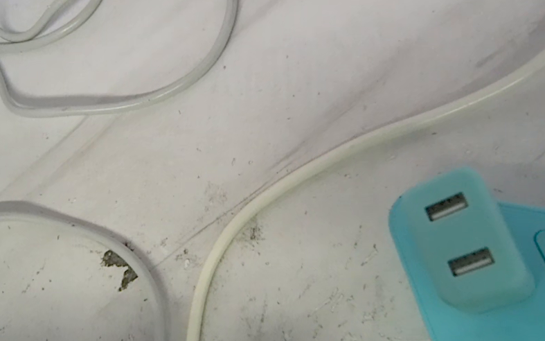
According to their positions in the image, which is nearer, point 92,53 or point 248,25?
point 248,25

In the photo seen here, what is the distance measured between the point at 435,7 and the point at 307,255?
14.8cm

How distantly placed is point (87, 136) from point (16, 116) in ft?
0.268

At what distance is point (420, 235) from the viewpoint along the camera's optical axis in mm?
165

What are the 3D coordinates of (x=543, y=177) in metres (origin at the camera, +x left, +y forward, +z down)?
(-0.122, 0.234, 0.004)

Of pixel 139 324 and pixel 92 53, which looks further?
pixel 92 53

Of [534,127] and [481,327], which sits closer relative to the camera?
[481,327]

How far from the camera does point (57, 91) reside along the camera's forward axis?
1.159ft

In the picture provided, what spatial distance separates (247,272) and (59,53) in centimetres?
24.0

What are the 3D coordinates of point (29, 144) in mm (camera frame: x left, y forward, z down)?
(192, 345, -19)

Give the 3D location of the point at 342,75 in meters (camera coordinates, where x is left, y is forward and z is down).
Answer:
(-0.038, 0.283, -0.052)

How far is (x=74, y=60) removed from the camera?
35.8 centimetres

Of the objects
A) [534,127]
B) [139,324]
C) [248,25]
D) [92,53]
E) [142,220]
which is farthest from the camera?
[92,53]

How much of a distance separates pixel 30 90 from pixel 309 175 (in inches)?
9.79

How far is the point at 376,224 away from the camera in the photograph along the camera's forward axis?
9.82 inches

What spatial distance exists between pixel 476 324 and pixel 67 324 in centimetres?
23.3

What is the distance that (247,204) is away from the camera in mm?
268

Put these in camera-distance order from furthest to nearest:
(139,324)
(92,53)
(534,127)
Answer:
(92,53) → (139,324) → (534,127)

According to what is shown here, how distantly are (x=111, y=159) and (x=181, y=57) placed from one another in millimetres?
83

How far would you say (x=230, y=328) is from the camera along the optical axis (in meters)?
0.254

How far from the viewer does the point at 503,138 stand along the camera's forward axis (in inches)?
9.66

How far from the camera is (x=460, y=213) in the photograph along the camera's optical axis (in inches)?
6.34

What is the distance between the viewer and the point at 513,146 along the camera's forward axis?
0.243 metres
